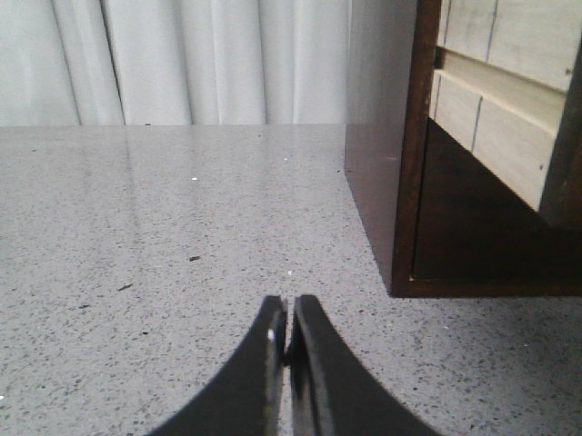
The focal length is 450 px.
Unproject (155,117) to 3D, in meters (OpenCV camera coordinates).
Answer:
(-0.215, -0.131, 0.714)

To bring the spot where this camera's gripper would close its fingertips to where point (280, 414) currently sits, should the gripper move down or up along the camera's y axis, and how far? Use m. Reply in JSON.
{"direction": "down", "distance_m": 0.066}

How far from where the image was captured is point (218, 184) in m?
0.476

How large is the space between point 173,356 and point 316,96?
544 millimetres

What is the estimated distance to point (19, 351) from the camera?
243 mm

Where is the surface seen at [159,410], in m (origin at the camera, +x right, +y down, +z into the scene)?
(-0.060, 0.096, 0.207)

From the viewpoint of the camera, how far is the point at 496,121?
161mm

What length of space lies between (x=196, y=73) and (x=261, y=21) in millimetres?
125

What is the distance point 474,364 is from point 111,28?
0.648 metres

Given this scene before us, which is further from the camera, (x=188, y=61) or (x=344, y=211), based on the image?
(x=188, y=61)

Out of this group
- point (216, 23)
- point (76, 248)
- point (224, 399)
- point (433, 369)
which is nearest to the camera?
point (224, 399)

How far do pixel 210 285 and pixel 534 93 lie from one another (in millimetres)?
224

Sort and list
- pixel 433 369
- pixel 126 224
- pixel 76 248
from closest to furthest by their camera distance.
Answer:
pixel 433 369 < pixel 76 248 < pixel 126 224

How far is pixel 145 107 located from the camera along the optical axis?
706 mm

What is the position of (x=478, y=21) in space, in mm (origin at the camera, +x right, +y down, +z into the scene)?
(74, -71, 179)

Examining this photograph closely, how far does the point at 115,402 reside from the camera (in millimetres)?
211

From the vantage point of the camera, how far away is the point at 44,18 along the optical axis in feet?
2.125

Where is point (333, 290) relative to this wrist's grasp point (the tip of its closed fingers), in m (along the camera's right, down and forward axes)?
(0.028, 0.026, 0.177)

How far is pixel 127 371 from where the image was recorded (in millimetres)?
229

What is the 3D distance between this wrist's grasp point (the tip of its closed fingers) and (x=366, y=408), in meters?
0.050

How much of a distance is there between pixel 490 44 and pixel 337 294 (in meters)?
0.175

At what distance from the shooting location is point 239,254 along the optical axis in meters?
0.337

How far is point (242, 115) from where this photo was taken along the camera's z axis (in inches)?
28.35

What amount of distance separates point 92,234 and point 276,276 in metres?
0.167

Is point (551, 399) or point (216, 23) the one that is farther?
point (216, 23)

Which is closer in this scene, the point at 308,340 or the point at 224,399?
the point at 224,399

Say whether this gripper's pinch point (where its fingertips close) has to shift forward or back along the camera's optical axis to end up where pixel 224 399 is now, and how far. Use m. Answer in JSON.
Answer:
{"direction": "back", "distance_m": 0.047}
